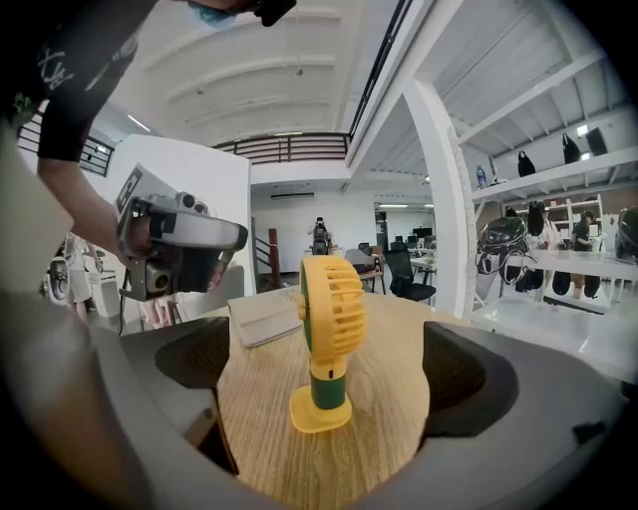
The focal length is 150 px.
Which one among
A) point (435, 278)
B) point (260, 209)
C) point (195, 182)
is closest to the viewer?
point (195, 182)

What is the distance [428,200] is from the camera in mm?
4932

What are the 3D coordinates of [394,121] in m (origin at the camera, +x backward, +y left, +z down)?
(-1.470, -0.967, -1.709)

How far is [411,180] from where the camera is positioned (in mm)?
3362

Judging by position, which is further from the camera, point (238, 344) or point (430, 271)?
point (430, 271)

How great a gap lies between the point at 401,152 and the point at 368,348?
11.369ft

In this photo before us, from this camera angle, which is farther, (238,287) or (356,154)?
(356,154)

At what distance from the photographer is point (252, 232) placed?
189.7 centimetres

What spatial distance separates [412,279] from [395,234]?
11.785 ft

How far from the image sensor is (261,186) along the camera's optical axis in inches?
132.44

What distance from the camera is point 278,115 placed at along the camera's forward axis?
444.1 cm

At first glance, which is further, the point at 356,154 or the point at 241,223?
the point at 356,154

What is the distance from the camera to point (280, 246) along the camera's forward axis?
434.4cm

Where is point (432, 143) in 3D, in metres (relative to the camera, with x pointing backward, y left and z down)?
(-0.877, -0.892, -0.863)

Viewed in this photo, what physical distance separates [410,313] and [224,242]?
0.363 meters

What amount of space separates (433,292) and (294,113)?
22.476 ft

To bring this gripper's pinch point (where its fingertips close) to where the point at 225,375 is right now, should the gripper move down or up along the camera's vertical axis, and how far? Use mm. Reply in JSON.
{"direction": "down", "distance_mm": 118}

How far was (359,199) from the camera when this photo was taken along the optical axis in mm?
4460

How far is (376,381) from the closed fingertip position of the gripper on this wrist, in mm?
130

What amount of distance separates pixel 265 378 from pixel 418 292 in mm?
2158

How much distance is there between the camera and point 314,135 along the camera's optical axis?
3233mm

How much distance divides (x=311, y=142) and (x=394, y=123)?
7.594ft

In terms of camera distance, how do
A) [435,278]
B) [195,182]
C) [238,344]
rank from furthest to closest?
[435,278]
[195,182]
[238,344]

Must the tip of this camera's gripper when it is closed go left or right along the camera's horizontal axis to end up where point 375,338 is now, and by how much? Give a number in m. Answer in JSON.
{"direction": "right", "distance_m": 0.102}

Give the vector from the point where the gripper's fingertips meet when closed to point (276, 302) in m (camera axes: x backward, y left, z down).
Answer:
(-0.215, 0.090, 0.059)

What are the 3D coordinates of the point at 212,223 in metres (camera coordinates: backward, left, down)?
(-0.119, 0.097, -0.026)

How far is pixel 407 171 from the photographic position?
3.212 m
